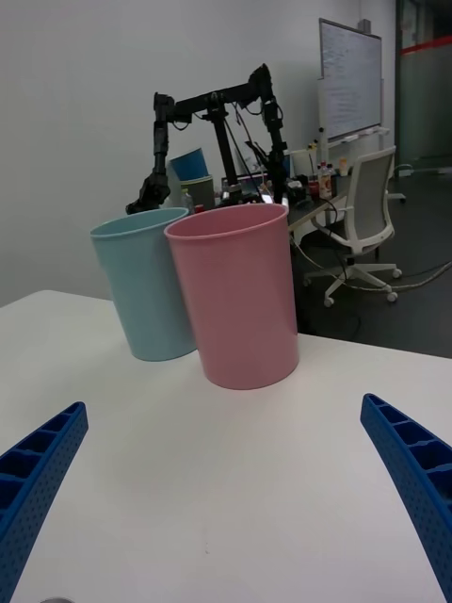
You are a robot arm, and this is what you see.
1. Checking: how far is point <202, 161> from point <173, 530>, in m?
about 2.05 m
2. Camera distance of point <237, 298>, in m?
about 0.45 m
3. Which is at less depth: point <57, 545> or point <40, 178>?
point <57, 545>
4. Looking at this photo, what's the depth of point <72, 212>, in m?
about 1.72 m
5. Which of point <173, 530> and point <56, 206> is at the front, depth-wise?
point <173, 530>
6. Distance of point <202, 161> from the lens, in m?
about 2.11 m
